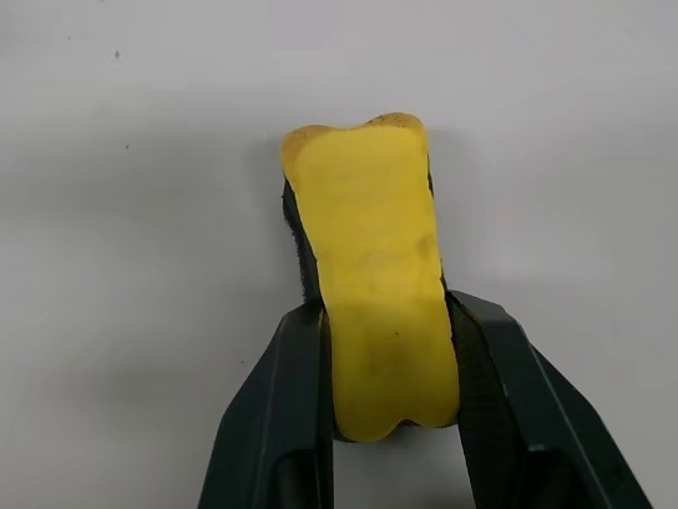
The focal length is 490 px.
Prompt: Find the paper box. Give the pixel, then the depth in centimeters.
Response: I don't see any paper box in this image.

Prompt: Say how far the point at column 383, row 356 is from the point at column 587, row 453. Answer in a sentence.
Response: The point at column 383, row 356 and the point at column 587, row 453 sit about 3.5 cm from each other.

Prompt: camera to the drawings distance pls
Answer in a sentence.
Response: I can't spot any drawings.

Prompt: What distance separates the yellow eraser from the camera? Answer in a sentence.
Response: The camera is separated from the yellow eraser by 8.8 cm.

